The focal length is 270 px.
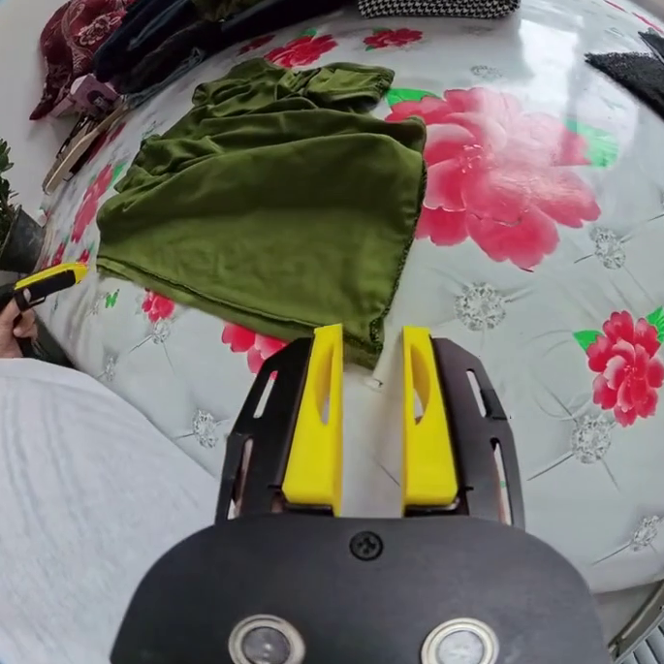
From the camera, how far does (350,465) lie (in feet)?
0.562

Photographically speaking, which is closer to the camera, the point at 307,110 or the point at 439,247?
the point at 439,247

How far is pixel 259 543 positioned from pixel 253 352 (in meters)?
0.178

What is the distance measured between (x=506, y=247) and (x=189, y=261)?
28.3 centimetres

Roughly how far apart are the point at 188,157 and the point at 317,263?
0.832 ft

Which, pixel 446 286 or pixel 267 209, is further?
pixel 267 209

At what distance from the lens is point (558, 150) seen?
14.9 cm

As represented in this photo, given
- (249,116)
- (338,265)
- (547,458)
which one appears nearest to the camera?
(547,458)

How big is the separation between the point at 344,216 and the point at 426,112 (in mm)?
138

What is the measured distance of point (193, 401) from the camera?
228mm

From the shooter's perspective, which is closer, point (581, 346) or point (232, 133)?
point (581, 346)

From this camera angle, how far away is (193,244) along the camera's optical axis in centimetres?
25.7

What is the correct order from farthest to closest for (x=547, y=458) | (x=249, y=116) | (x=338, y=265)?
(x=249, y=116)
(x=338, y=265)
(x=547, y=458)

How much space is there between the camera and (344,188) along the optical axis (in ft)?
0.648

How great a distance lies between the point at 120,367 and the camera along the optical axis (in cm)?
28.0

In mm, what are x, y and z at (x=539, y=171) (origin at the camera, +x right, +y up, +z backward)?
(162, 130, -154)

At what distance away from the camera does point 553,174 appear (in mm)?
150

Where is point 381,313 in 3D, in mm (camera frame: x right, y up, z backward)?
(33, 12, -178)

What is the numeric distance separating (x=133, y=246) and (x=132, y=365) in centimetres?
15.3

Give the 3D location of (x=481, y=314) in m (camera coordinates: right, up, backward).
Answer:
(0.096, 0.012, -0.159)

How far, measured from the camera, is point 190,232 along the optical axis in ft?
0.858

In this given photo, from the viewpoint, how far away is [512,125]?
0.166 m

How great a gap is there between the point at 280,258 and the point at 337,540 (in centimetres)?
20.4
